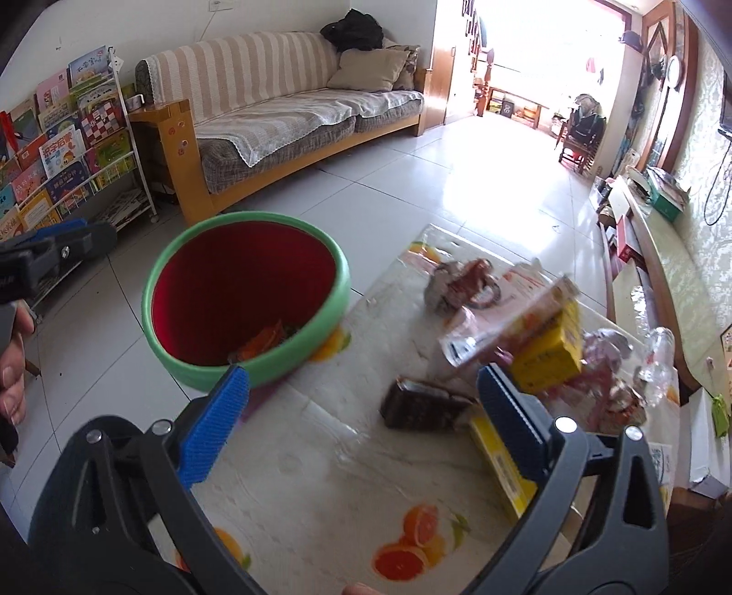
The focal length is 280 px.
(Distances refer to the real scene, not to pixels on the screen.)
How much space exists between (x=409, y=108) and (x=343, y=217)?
111.0 centimetres

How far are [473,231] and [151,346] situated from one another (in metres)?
1.225

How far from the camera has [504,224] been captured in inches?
49.07

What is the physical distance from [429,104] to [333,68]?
0.856 m

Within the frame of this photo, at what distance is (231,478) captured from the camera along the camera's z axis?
172mm

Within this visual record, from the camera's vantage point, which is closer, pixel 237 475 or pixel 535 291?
pixel 237 475

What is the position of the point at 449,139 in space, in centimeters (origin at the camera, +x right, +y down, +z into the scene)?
(72.4, -123.9, 206.7)

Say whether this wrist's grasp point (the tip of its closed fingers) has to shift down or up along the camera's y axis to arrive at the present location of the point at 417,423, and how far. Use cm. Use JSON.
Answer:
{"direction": "down", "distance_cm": 7.1}

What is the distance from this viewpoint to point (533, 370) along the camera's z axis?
0.193 meters

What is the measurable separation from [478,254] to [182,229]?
1.238 m

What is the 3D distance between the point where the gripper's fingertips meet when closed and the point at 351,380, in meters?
0.124

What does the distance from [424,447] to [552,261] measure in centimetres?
123.4

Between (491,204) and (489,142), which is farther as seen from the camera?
(489,142)

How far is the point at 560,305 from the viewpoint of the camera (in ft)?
0.648

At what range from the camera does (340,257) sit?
0.988 ft

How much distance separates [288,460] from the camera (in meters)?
0.190

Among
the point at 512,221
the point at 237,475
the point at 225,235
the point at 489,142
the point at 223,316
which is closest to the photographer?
the point at 237,475

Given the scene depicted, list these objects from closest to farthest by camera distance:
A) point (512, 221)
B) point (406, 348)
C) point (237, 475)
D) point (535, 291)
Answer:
point (237, 475) < point (535, 291) < point (406, 348) < point (512, 221)

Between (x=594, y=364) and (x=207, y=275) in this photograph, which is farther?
(x=207, y=275)

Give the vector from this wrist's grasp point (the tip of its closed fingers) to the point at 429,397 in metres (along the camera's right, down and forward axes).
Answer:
(0.047, 0.044, 0.062)

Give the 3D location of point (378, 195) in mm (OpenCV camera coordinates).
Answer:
(68, -443, 1314)

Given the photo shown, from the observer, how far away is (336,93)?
1.422 meters

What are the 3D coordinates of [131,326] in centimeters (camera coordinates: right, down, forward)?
(-81.2, 13.8, 72.5)

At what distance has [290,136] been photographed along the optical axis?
100.1 cm

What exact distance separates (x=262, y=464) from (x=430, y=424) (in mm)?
140

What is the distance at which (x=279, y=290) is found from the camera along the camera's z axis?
0.419 m

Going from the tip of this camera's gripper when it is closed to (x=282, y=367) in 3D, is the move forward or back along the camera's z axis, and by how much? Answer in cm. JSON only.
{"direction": "forward", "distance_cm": 8.7}
